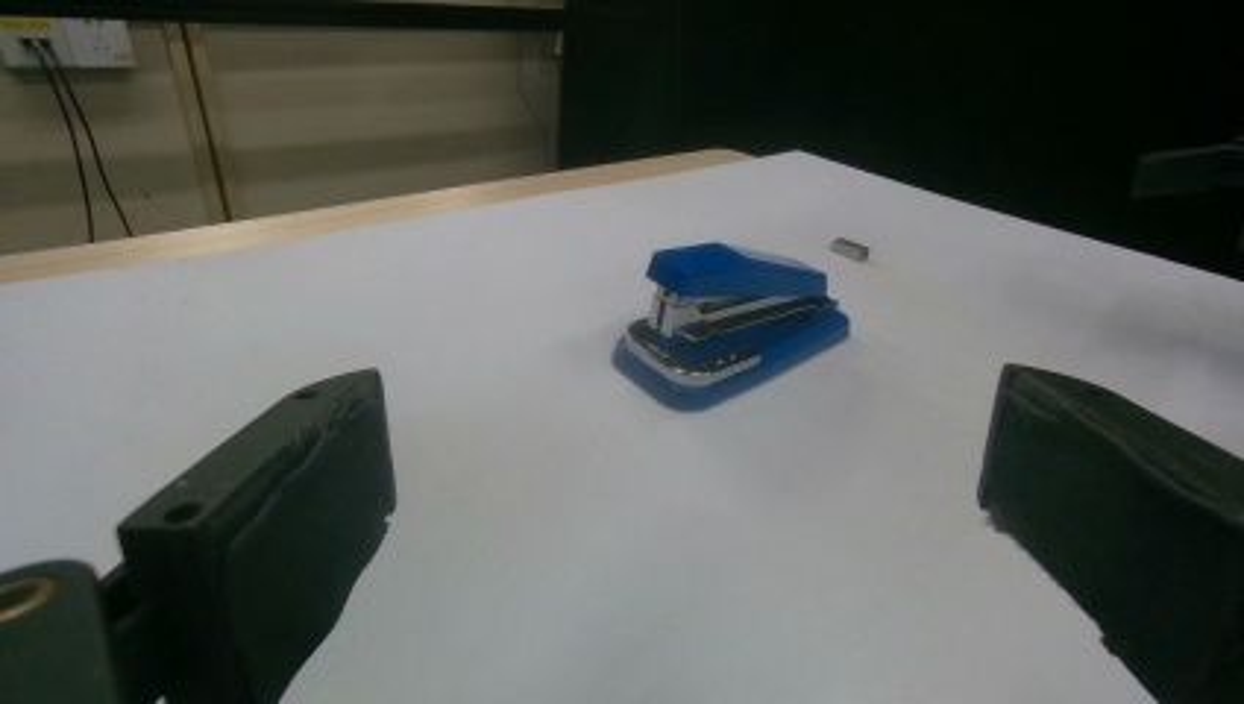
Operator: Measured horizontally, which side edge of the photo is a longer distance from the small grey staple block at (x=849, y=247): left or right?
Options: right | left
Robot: left
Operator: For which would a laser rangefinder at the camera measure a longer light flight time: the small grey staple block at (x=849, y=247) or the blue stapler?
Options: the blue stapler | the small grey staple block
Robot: the small grey staple block
